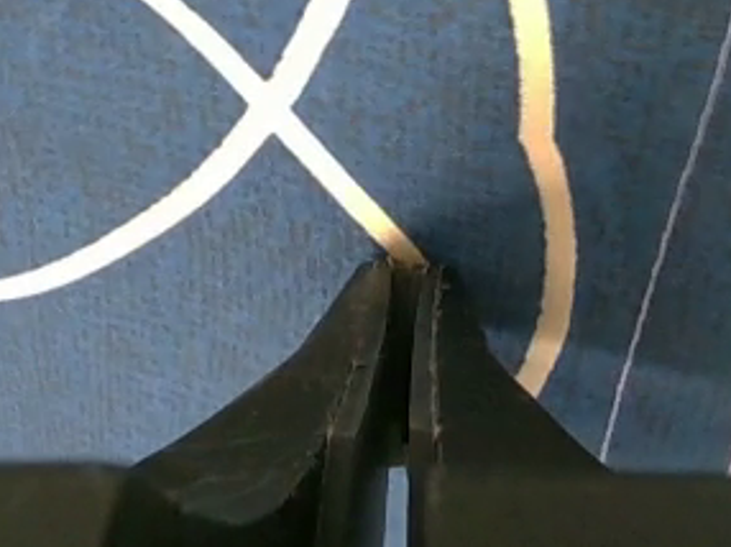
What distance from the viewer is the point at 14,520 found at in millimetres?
35

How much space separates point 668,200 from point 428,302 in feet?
0.106

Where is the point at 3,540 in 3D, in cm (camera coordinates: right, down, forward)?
(-1.2, 0.8, 3.4)

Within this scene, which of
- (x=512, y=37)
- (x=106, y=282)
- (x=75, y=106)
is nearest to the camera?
(x=512, y=37)

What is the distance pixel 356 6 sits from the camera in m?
0.120

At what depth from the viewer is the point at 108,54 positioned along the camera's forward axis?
0.139 metres

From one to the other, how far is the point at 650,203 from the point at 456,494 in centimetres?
9.6

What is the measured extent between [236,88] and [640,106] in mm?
54

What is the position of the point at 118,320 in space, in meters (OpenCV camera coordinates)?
(-0.041, 0.008, 0.175)

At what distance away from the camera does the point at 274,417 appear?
0.091 metres

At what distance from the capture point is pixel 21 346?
0.621 feet

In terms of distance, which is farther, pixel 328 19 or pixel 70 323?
pixel 70 323

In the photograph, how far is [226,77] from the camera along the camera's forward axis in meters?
0.134

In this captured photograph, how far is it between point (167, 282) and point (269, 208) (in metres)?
0.027

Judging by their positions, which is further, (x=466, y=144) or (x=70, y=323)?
(x=70, y=323)

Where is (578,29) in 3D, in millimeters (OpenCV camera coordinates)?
(25, -28, 112)

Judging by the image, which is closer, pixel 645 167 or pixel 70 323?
pixel 645 167

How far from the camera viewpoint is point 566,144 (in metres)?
0.122

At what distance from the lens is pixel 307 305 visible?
157 mm

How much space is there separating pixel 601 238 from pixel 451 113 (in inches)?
1.01

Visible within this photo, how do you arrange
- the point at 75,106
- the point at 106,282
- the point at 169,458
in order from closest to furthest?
the point at 169,458 → the point at 75,106 → the point at 106,282

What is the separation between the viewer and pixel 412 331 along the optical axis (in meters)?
0.123
